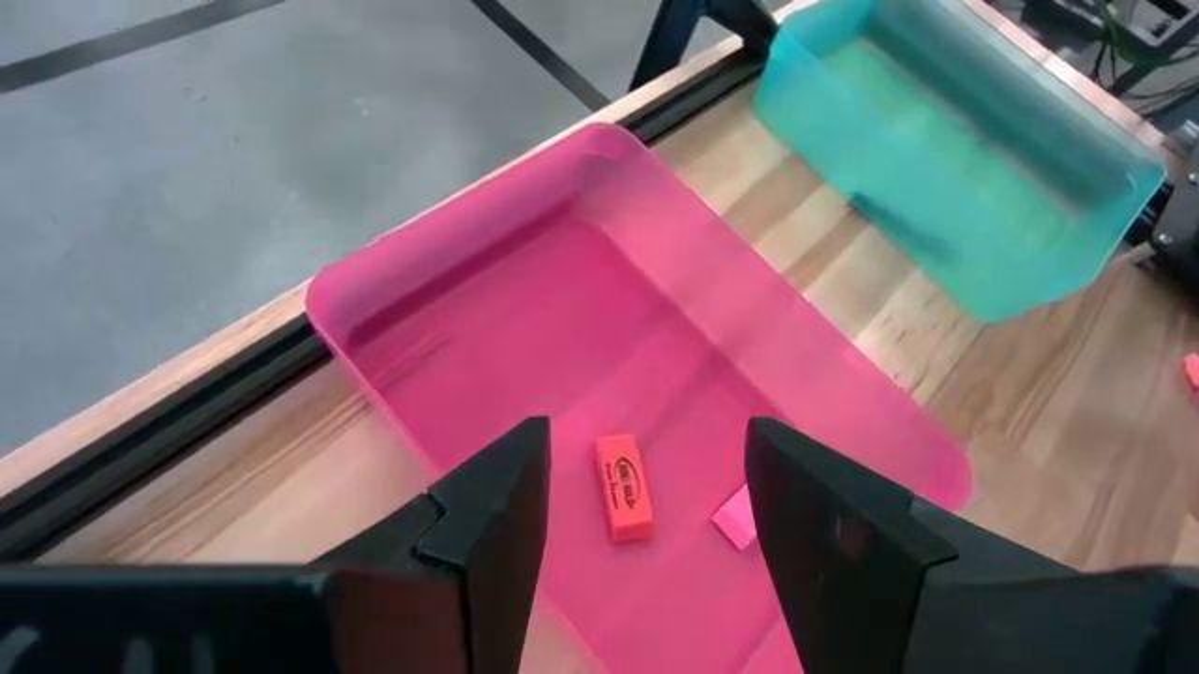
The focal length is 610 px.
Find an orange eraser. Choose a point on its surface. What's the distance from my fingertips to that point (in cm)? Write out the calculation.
Where the fingertips would meet: pixel (660, 449), depth ≈ 11.0 cm
Orange eraser: pixel (624, 491), depth ≈ 29.6 cm
Ahead = object depth - fingertip depth = 29.6 - 11.0 = 18.6 cm
Right of the fingertips ≈ 0.0 cm
Down from the fingertips ≈ 5.3 cm
Distance = √(ahead² + right² + down²) = √(18.6² + 0.0² + 5.3²) = 19.3 cm
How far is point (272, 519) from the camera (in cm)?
26.0
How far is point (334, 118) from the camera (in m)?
1.454
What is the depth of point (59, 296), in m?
1.125
